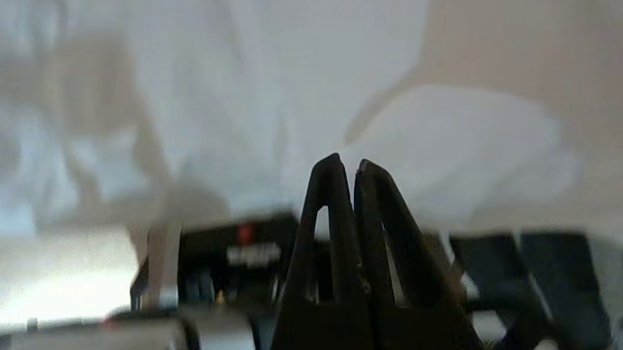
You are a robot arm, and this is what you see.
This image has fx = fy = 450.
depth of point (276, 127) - 0.364 metres.
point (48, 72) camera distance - 0.369 metres.
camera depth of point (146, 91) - 0.361 metres.
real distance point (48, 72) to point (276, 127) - 0.190 metres.
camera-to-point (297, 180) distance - 0.383 metres.
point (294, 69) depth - 0.318 metres.
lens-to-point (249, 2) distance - 0.313 metres.
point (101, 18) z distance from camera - 0.343 metres.
